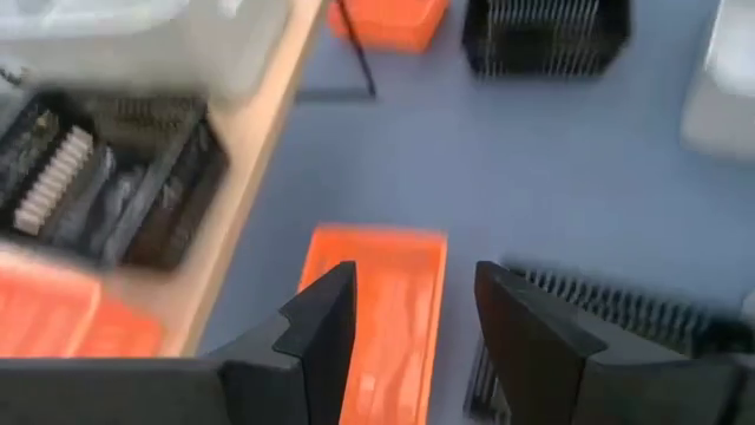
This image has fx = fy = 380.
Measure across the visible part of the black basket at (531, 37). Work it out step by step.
Actual size ≈ 15.6 cm
Edges: (463, 38), (628, 38)
Apparent size = 628 − 463 = 165 px
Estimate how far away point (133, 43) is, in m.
0.23
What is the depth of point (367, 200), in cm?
39.6
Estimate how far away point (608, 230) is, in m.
0.33
